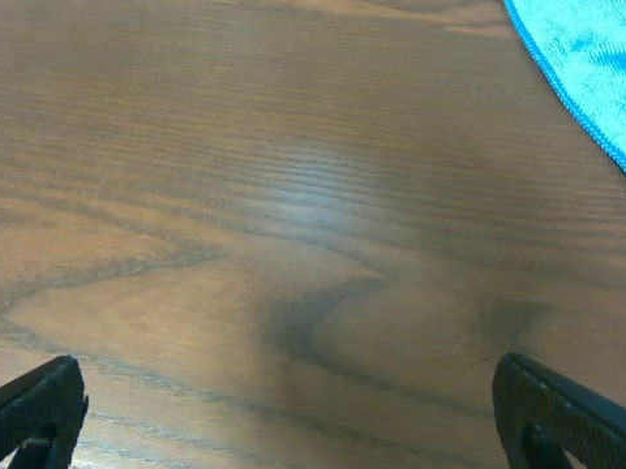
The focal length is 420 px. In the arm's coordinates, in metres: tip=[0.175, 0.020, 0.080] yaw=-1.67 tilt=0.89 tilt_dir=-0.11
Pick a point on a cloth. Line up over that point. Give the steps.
Cloth: at (614, 47)
Spot straight below the gripper: (279, 412)
Offset right in the image ≈ 0.205 m
Offset up in the image ≈ 0.208 m
Image right, in the arm's axes = (cos(yaw), sin(yaw)) = (cos(-1.67), sin(-1.67)) = (-0.099, -0.995)
Image up, in the arm's axes = (-sin(yaw), cos(yaw)) = (0.995, -0.099)
Move = offset right * image right + offset up * image up = 0.205 * (-0.099, -0.995) + 0.208 * (0.995, -0.099) = (0.187, -0.225) m
Goal = tip + move = (0.175, 0.020) + (0.187, -0.225) = (0.362, -0.205) m
Length of the move = sqrt(0.187^2 + (-0.225)^2) = 0.293 m
Lined up before the move (within 0.02 m)? 0.293 >= 0.02, so no
